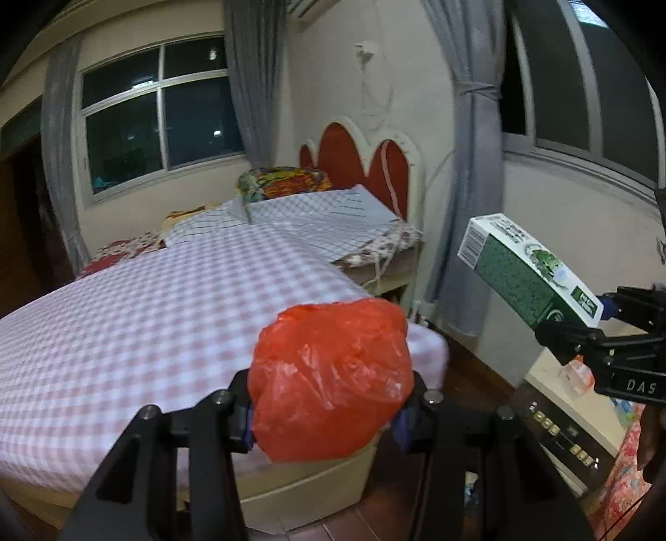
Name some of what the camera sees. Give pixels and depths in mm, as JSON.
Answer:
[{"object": "checked tablecloth", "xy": [146, 316], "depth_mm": 289}, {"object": "crumpled red plastic bag", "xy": [330, 376], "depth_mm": 75}]

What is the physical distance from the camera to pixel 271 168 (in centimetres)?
181.0

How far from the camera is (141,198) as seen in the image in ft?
5.757

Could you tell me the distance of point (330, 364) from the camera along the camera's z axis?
7.7 cm

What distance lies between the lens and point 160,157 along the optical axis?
1763 mm

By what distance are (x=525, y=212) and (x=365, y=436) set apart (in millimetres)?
942

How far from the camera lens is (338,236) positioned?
1.164 meters

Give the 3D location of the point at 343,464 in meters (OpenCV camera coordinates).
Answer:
(0.025, 0.259, 0.296)

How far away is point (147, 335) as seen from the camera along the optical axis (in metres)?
0.253

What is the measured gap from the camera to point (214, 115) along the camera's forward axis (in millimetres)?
1846

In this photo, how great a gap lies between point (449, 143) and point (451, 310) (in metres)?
0.676

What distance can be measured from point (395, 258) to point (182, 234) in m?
1.117

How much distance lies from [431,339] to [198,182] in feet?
7.750

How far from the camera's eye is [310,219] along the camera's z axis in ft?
4.837

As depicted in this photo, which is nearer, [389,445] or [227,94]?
[389,445]

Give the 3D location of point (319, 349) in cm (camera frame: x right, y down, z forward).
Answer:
(-0.2, 2.2, 8.1)

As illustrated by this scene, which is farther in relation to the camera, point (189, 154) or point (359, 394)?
point (189, 154)

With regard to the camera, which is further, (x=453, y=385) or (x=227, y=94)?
(x=227, y=94)
